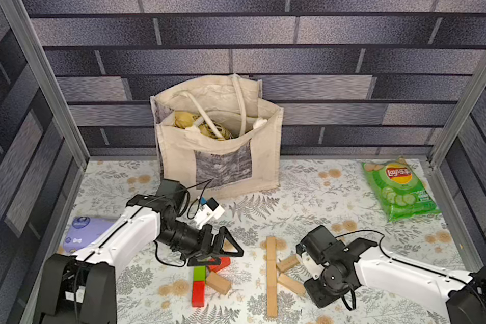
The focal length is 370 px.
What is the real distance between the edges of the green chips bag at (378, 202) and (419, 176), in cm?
15.1
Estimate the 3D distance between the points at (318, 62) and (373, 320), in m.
0.686
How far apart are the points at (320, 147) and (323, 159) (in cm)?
4.6
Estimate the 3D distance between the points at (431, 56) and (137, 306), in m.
1.018
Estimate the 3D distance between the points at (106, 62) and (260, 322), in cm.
79.3
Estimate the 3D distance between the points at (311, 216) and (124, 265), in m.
0.649
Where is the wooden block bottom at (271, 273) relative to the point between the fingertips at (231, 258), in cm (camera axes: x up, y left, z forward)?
-6.0, -10.2, 12.0
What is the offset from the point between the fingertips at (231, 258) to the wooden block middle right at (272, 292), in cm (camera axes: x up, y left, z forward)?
-10.1, -10.3, 8.4
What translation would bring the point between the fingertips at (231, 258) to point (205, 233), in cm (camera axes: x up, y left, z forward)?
6.5, 5.3, -6.9
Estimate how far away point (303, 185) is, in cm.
116.6
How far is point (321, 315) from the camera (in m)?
0.902
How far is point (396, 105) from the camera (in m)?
1.125
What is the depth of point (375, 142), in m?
1.241
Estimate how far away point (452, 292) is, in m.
0.493
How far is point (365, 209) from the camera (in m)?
1.109
